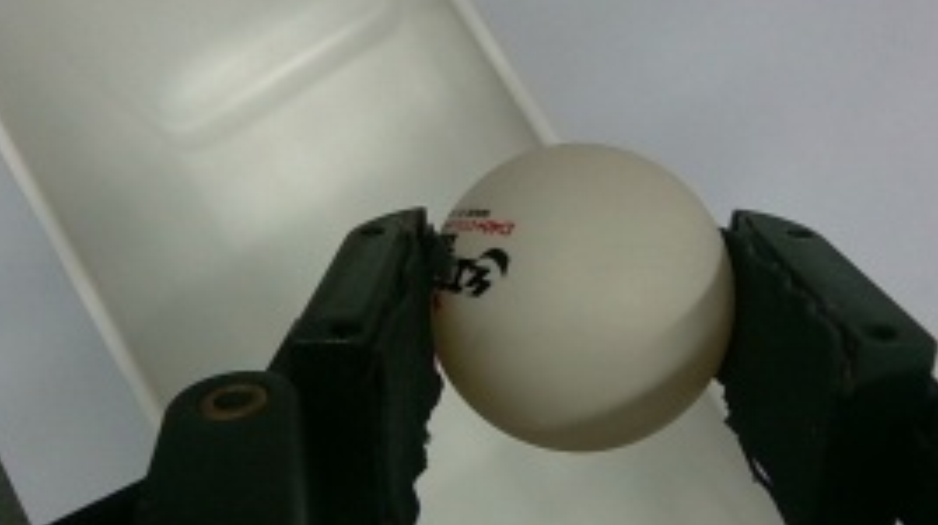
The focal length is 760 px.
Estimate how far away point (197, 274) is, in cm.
23.5
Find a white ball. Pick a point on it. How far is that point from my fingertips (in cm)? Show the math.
Where the fingertips would meet: at (572, 299), depth ~ 11.4 cm
White ball: at (596, 365), depth ~ 8.8 cm
Ahead = object depth - fingertip depth = 8.8 - 11.4 = -2.6 cm
Right of the fingertips ~ 0.1 cm
Down from the fingertips ~ 0.6 cm
Total distance = sqrt(ahead**2 + right**2 + down**2) = sqrt((-2.6)**2 + 0.1**2 + 0.6**2) = 2.7 cm
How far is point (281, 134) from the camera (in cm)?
24.6
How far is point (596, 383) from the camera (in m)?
0.088
